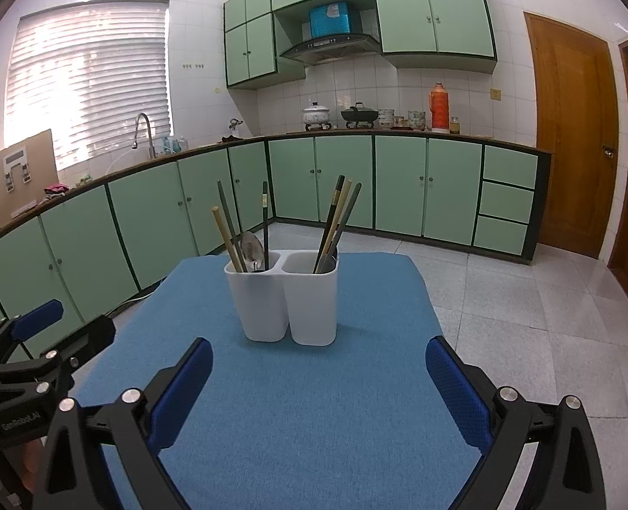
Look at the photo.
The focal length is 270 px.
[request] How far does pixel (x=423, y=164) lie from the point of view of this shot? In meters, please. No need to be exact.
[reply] 1.55 m
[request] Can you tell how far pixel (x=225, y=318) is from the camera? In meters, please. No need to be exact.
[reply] 0.45 m
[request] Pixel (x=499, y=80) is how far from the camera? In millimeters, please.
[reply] 1355 mm
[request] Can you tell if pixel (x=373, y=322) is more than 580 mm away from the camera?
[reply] nope
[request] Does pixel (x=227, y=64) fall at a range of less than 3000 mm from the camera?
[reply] yep
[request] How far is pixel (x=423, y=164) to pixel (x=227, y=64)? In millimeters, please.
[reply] 2089 mm
